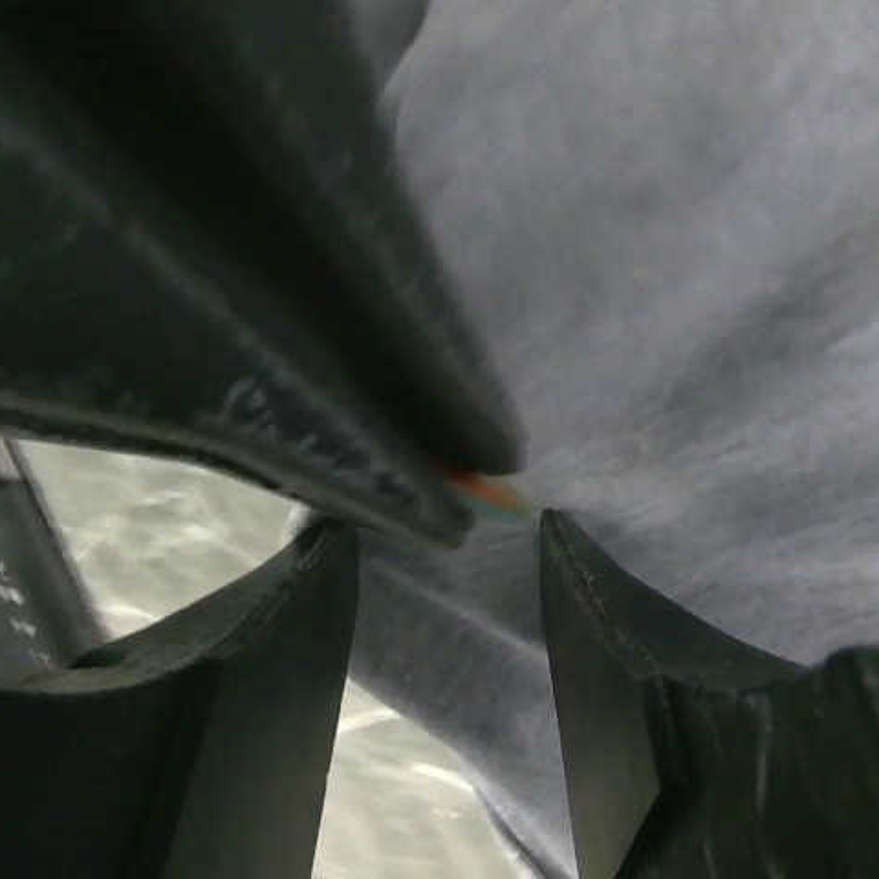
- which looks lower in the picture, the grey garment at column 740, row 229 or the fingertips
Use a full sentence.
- The fingertips are lower in the picture.
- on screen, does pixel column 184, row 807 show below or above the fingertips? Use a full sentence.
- In the photo, pixel column 184, row 807 is below the fingertips.
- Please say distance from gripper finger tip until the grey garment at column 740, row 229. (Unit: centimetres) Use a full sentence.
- The distance from the fingertips to the grey garment is 8.0 centimetres.
